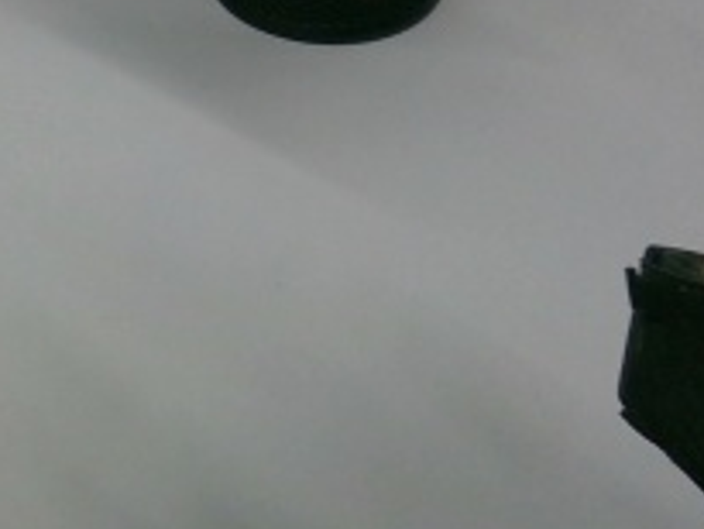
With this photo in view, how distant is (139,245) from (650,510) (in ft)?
0.415

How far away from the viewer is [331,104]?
8.81 inches

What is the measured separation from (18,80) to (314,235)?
106 millimetres

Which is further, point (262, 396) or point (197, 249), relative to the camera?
point (197, 249)

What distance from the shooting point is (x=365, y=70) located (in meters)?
0.234

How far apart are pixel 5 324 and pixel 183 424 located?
50mm

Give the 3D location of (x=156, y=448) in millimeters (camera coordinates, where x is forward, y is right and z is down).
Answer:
(155, -42, 39)

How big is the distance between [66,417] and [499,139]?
5.56 inches

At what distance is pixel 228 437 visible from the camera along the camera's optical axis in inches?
6.27

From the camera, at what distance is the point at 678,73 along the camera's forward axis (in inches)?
9.80

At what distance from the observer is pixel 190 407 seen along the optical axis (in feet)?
0.532

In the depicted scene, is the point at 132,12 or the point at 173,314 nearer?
the point at 173,314

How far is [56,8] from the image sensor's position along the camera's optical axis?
0.236 m

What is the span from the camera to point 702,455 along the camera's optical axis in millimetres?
90

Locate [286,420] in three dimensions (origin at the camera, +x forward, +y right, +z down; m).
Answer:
(0.164, -0.015, 0.034)

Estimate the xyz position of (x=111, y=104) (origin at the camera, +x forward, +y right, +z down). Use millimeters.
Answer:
(213, -72, -48)

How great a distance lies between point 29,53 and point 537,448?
183 millimetres

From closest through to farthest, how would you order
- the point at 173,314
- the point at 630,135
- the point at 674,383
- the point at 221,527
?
the point at 674,383 < the point at 221,527 < the point at 173,314 < the point at 630,135

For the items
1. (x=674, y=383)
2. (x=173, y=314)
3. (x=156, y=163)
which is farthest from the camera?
(x=156, y=163)

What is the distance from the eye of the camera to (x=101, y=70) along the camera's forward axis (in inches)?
8.70

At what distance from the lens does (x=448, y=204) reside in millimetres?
206

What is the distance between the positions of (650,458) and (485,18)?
15.0cm

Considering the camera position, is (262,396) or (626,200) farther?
(626,200)
